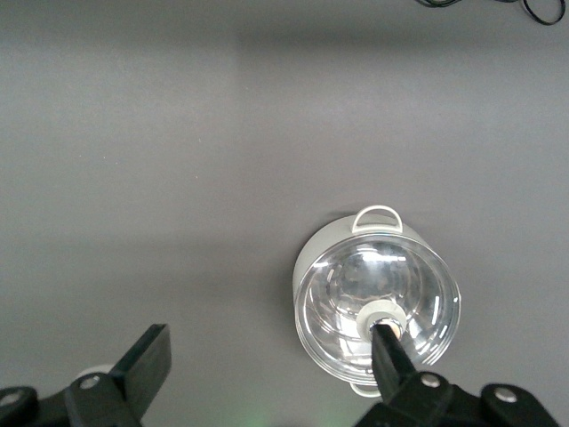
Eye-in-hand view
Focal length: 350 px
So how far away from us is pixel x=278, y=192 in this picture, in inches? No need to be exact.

~24 in

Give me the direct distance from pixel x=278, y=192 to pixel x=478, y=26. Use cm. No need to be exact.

~41 cm

